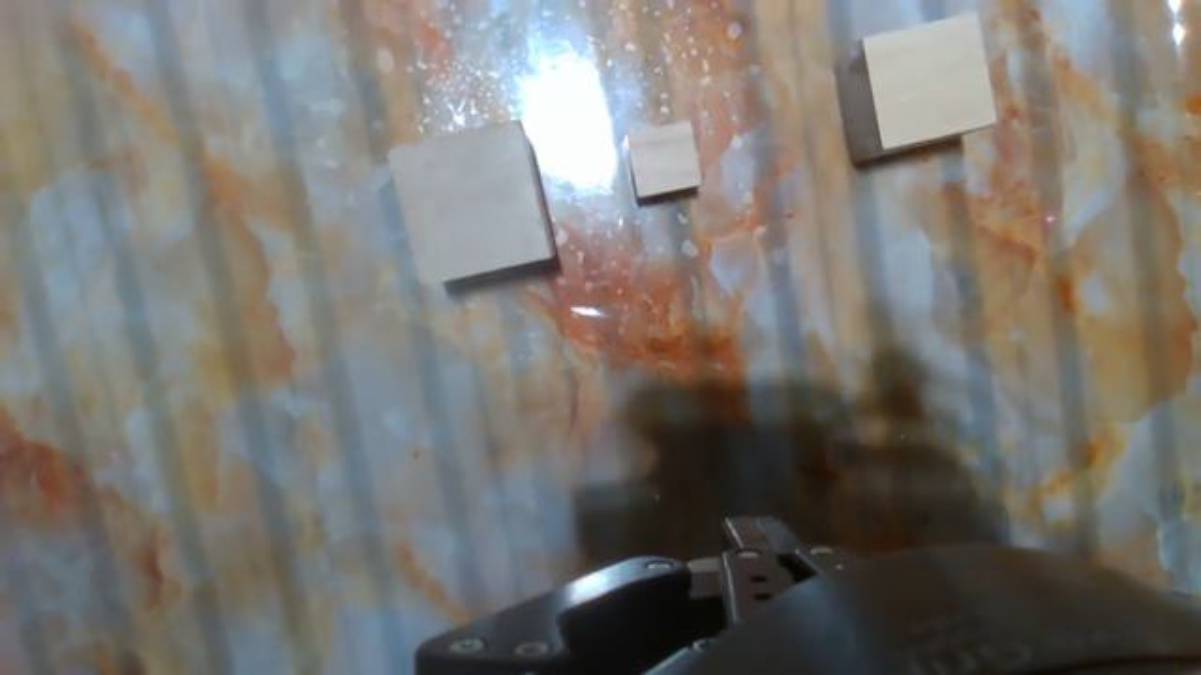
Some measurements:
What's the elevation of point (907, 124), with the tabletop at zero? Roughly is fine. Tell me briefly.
Its height is 2 inches.
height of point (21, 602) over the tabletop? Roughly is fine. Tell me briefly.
It's 0 inches up.
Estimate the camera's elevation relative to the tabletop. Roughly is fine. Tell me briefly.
It's 17 inches up.
